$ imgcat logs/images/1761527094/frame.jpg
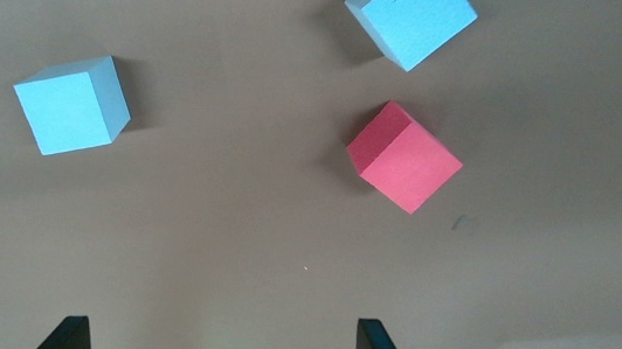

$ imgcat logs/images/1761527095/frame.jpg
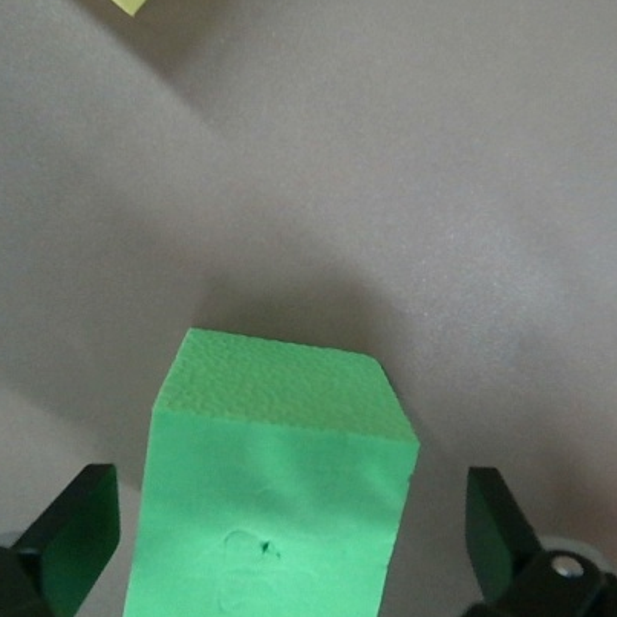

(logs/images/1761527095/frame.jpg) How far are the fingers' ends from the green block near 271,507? The green block near 271,507 is 0.034 meters away.
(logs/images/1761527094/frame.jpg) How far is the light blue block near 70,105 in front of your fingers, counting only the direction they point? The light blue block near 70,105: 0.191 meters.
